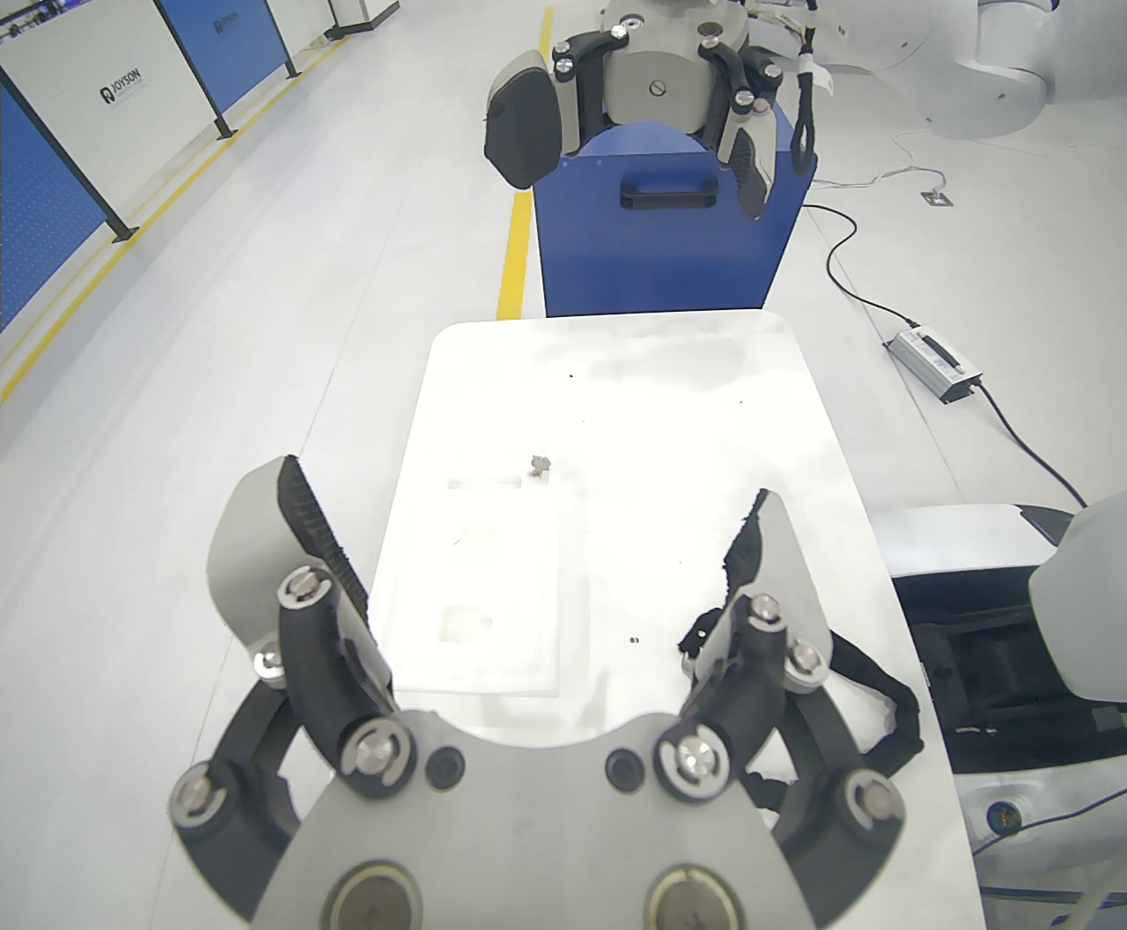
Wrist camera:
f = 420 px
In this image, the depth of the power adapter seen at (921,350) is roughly 130 cm.
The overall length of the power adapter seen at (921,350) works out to 28 cm.
